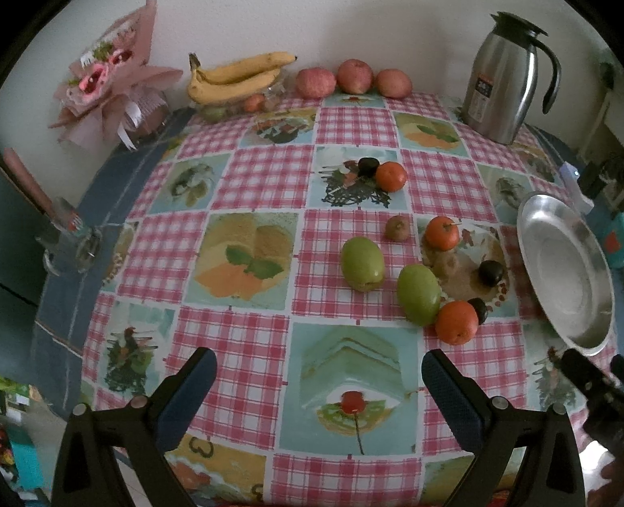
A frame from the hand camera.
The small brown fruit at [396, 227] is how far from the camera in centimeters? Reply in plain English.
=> Looks like 23.2 cm.
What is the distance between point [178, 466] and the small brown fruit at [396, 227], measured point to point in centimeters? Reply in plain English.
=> The distance is about 32.3 cm.
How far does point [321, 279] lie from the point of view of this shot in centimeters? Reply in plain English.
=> Point [321, 279] sits about 23.6 cm away.
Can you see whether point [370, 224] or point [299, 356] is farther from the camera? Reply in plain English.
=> That would be point [370, 224].
